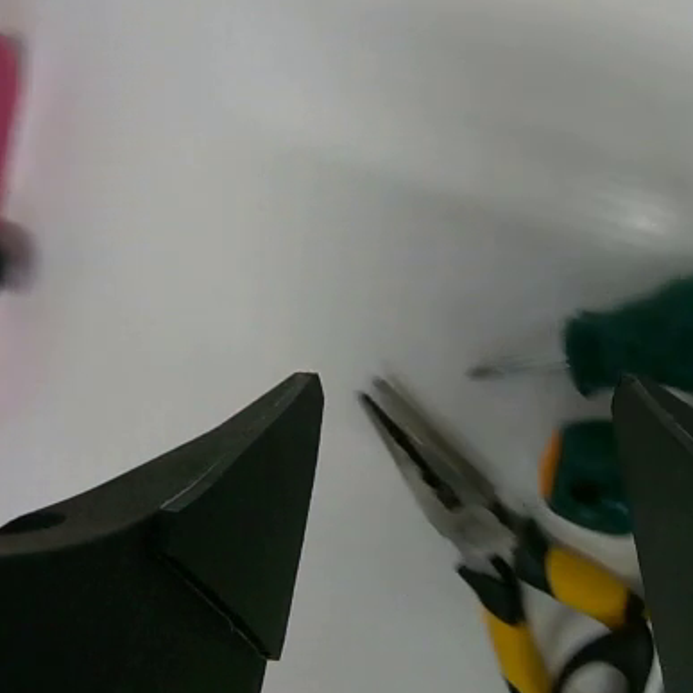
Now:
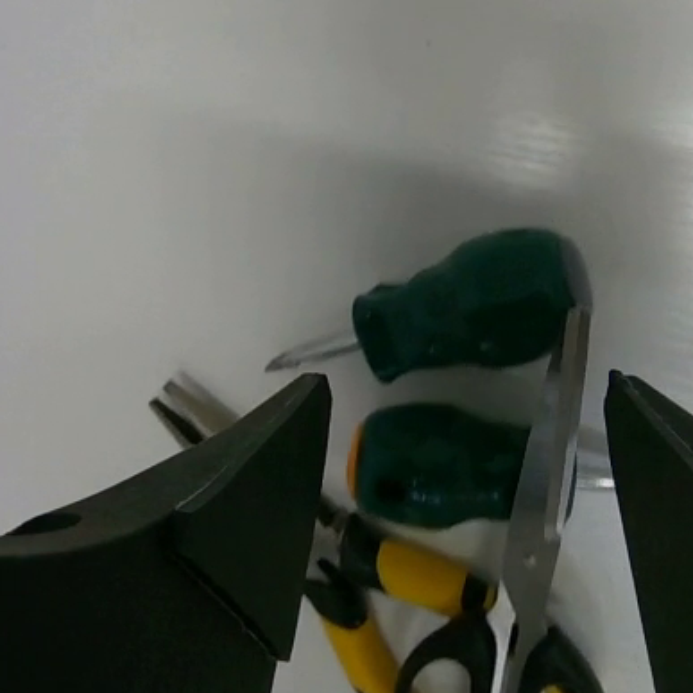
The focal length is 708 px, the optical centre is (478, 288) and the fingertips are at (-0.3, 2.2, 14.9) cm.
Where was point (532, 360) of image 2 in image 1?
out of view
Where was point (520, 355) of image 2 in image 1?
out of view
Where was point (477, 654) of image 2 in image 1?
[635, 658]
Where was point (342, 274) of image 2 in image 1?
[543, 302]
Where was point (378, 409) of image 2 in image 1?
[572, 421]
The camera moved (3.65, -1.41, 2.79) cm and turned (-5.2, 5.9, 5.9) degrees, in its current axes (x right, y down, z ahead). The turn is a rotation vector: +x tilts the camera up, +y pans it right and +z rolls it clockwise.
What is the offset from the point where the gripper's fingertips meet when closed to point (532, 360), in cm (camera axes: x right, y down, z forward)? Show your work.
Match in image 1: out of view, so can't triangulate
Depth ≈ 17.9 cm
Right of the camera = (x − centre x) × depth / focal length = (532 − 478) × 17.9 / 708 = 1.4 cm
Down from the camera = (y − centre y) × depth / focal length = (360 − 288) × 17.9 / 708 = 1.8 cm
Offset = (right, down, depth) − fingertips = (1.4, 1.8, 17.9) − (-0.3, 2.2, 14.9) = (1.7, -0.4, 3.0) cm
Would the fingertips close on that exact spot? no
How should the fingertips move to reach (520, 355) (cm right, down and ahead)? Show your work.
Match in image 1: out of view, so can't triangulate
Depth ≈ 17.6 cm
Right of the camera = (x − centre x) × depth / focal length = (520 − 478) × 17.6 / 708 = 1.0 cm
Down from the camera = (y − centre y) × depth / focal length = (355 − 288) × 17.6 / 708 = 1.7 cm
Offset = (right, down, depth) − fingertips = (1.0, 1.7, 17.6) − (-0.3, 2.2, 14.9) = (1.3, -0.5, 2.7) cm
Would the fingertips close on that exact spot? no
